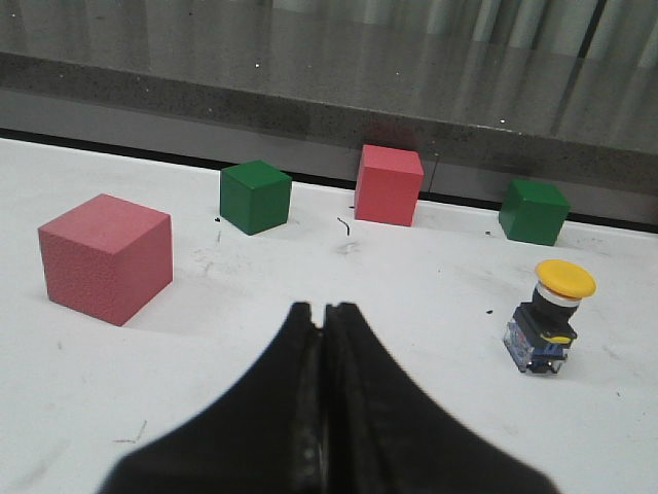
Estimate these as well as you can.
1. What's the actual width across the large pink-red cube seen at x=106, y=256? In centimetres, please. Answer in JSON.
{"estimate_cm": 9.5}
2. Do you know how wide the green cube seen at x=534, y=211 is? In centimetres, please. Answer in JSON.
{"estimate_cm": 6.4}
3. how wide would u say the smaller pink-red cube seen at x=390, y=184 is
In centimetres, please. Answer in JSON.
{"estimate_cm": 6.1}
